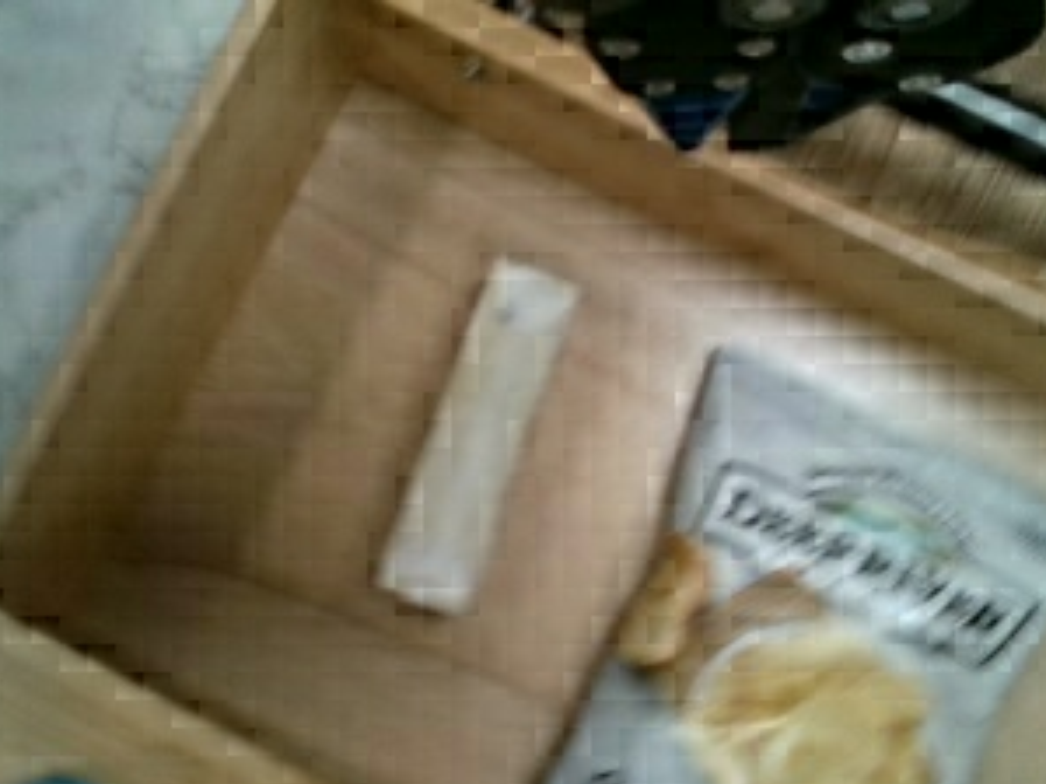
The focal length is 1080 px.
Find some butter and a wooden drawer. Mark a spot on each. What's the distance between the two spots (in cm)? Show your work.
Butter: pixel (477, 435), depth ≈ 35.5 cm
Wooden drawer: pixel (187, 260), depth ≈ 34.2 cm
Gap in the image plane ≈ 10.7 cm
Depth gap = 35.5 − 34.2 = 1.3 cm
Total distance = √(gap in the image plane² + depth gap²) = √(10.7² + 1.3²) = 10.8 cm
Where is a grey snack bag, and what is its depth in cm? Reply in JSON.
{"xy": [837, 603], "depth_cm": 33.4}
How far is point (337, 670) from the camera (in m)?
0.383
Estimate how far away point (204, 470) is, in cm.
39.2
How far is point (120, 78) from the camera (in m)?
0.439
